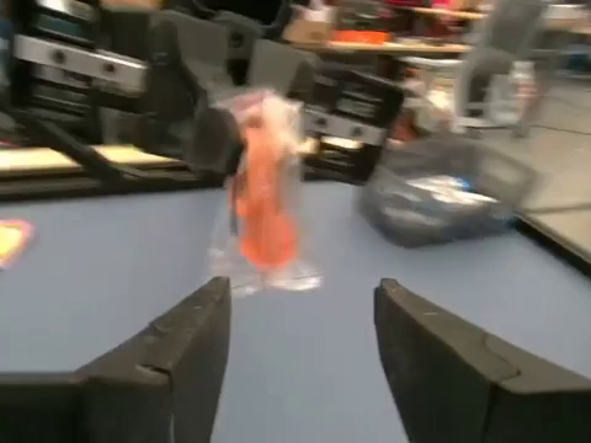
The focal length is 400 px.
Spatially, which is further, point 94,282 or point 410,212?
point 410,212

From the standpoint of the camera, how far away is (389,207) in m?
0.48

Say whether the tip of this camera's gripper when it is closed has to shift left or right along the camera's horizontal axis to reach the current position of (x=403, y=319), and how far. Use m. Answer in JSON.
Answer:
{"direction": "right", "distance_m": 0.020}

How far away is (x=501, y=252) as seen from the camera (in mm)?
483

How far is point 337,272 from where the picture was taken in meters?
0.42

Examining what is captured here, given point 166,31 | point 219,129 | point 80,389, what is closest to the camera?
point 80,389

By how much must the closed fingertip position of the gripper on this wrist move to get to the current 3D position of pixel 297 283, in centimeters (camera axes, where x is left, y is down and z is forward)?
(0.2, 4.3, 28.8)

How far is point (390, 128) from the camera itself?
217 mm

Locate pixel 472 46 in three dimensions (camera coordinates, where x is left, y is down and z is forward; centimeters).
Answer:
(-88.8, -88.7, 206.6)

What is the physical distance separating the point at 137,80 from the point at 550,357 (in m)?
0.38

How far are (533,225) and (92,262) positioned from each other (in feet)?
1.72

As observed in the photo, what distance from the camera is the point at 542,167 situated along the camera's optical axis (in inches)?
119.60

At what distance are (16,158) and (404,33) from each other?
352.3 centimetres

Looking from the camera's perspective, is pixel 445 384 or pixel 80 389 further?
pixel 445 384

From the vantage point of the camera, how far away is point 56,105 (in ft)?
0.56

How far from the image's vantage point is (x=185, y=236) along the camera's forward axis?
44.8cm

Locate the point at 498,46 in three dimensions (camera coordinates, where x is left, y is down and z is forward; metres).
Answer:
(-1.043, -0.908, 2.123)

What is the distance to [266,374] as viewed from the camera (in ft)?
0.99

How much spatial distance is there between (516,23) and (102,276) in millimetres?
2409

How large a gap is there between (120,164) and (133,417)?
1.798 feet

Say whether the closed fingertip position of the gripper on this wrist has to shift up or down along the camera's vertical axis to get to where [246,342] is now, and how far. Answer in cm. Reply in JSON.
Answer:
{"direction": "down", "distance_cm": 8.1}

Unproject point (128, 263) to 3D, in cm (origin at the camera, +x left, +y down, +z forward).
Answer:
(17.2, 4.4, 39.7)

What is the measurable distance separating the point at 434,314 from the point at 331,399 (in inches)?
9.25

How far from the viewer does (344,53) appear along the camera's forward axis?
2.93 meters

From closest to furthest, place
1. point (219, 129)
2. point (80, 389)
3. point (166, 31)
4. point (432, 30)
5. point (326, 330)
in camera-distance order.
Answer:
1. point (80, 389)
2. point (219, 129)
3. point (166, 31)
4. point (326, 330)
5. point (432, 30)

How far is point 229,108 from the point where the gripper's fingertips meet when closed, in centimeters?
6.6

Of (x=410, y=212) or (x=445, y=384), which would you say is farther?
(x=410, y=212)
